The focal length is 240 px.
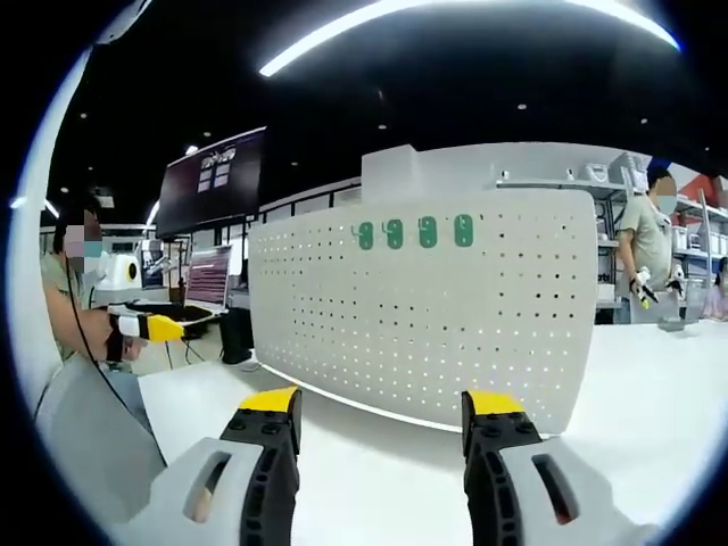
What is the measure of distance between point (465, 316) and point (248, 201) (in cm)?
70.9

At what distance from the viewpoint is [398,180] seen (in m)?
2.872

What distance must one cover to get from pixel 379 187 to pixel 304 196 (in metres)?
2.015

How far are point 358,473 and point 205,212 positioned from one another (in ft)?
2.930

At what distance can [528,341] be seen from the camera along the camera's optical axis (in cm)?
27.0

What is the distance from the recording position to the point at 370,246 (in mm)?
380

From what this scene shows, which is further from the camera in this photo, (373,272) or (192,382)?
(192,382)

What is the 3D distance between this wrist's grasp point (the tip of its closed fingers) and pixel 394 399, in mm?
291

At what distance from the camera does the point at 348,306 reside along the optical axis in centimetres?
40.9

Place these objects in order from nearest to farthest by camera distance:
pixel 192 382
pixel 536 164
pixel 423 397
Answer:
pixel 423 397
pixel 192 382
pixel 536 164

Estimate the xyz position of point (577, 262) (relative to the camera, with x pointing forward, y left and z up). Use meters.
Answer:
(0.233, -0.259, 0.022)

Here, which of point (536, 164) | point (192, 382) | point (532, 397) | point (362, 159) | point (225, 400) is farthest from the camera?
point (362, 159)

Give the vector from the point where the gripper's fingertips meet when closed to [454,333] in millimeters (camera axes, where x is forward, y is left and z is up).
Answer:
(194, -97, -21)

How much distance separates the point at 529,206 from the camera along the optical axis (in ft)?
0.856

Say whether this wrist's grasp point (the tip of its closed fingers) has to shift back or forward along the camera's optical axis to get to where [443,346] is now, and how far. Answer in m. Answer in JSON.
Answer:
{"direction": "forward", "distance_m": 0.204}

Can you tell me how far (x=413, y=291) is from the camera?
0.349 metres

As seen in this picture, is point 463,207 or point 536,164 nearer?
point 463,207

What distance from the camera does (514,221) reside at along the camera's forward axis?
0.895 ft

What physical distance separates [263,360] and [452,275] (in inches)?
20.53

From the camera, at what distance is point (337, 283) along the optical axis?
0.418 metres

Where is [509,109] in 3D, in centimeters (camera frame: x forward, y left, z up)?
(184.7, -143.7, 185.4)

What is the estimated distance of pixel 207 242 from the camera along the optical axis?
3122 mm

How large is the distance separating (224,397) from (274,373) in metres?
0.161

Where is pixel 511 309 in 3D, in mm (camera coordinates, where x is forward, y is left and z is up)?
(282, -177, -40)

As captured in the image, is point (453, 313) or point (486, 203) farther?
point (453, 313)

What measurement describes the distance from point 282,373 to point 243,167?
2.178ft

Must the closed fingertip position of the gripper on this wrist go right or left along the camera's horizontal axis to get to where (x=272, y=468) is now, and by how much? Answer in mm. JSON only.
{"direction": "left", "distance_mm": 38}
